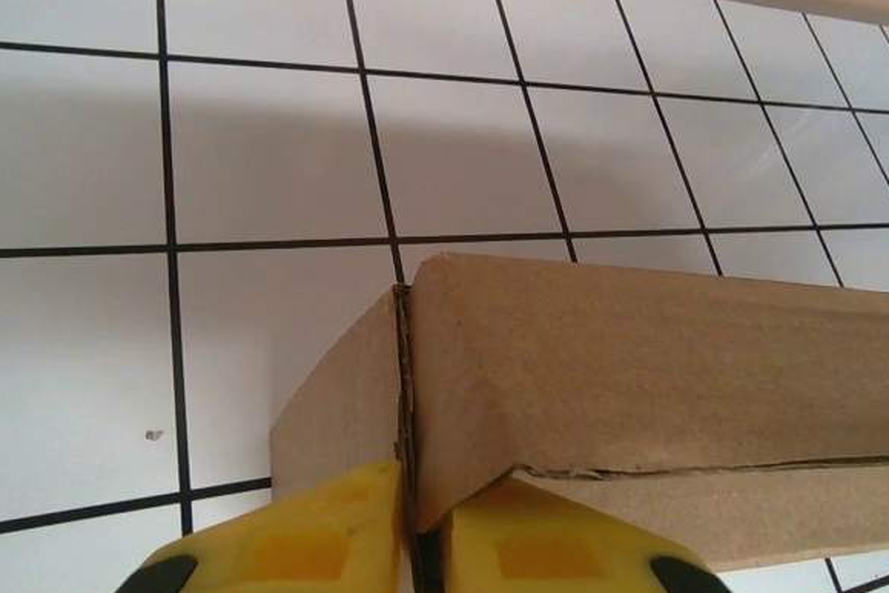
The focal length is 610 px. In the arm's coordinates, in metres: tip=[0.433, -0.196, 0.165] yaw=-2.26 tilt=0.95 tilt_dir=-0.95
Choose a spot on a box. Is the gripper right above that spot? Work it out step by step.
Box: at (645, 358)
Spot straight below the gripper: (420, 492)
Gap right in the picture ≈ 0.032 m
Gap up in the picture ≈ 0.020 m
Picture right, in the arm's axes = (cos(yaw), sin(yaw)) = (cos(-2.26), sin(-2.26)) = (-0.636, -0.772)
Picture up, in the arm's axes = (-sin(yaw), cos(yaw)) = (0.772, -0.636)
Move = gap right * picture right + gap up * picture up = 0.032 * (-0.636, -0.772) + 0.020 * (0.772, -0.636) = (-0.005, -0.037) m
New position = tip + move = (0.433, -0.196) + (-0.005, -0.037) = (0.428, -0.233) m
Distance to move = sqrt((-0.005)^2 + (-0.037)^2) = 0.037 m
Lined up (within 0.02 m)? 0.037 >= 0.02, so no
